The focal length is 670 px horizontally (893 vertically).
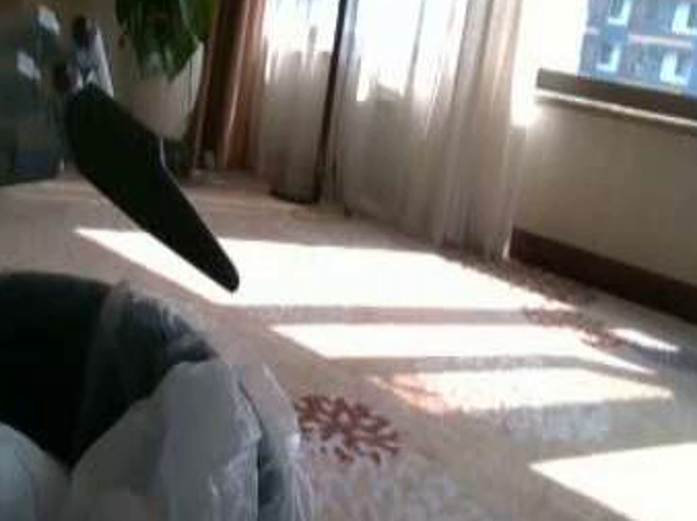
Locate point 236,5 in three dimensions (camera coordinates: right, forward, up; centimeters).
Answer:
(-51.1, 303.5, 84.8)

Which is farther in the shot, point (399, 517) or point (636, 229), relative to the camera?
point (636, 229)

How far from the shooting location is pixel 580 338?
78.55 inches

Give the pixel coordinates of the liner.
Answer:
[174, 458]

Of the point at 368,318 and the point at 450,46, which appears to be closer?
the point at 368,318

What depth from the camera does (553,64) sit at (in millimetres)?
2786

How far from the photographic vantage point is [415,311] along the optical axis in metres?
1.915

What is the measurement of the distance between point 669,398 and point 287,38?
2.068 meters

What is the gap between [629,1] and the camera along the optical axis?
2.653 meters

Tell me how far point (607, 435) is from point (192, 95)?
187.3cm

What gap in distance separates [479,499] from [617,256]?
1.648 m

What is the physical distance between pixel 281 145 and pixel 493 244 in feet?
3.550

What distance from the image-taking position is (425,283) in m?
2.193

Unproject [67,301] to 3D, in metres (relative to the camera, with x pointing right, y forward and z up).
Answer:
(-0.102, 0.232, -0.011)

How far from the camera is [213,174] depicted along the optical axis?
3.065 m

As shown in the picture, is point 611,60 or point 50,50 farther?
point 611,60

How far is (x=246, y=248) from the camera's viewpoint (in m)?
2.119

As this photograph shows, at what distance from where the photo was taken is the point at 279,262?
2054mm
